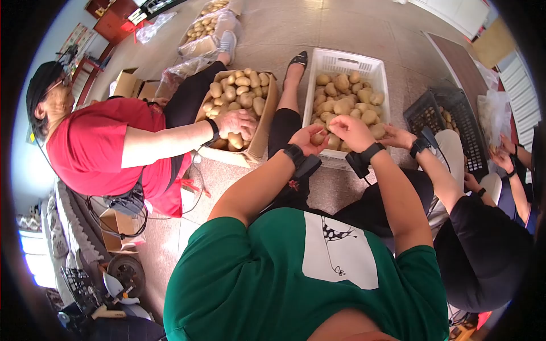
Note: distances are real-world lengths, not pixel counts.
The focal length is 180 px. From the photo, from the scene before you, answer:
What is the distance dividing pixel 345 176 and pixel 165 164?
0.770 m

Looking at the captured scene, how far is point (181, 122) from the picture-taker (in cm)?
63.2

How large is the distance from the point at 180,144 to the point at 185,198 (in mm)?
592

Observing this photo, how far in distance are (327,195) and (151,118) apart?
825 millimetres

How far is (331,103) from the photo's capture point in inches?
24.04

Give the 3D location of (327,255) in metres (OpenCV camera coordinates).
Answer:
(0.073, 0.136, 0.233)

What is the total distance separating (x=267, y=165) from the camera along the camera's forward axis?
0.387 m

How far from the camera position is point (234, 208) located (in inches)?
12.53

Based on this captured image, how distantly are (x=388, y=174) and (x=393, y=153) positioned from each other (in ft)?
1.906

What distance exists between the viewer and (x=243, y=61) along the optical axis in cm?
104.1

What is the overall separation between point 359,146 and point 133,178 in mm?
679

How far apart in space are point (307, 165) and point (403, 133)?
0.302m

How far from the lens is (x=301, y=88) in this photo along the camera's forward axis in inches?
34.47

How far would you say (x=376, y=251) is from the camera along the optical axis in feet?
0.768

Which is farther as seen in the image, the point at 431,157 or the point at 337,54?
the point at 337,54

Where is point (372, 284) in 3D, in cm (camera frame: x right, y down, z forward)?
(12.9, 16.4, 17.6)

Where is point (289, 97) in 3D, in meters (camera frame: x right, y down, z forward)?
(0.045, -0.307, 0.745)

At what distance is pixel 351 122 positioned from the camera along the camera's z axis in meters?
0.387

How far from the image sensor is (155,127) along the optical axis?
0.522 meters
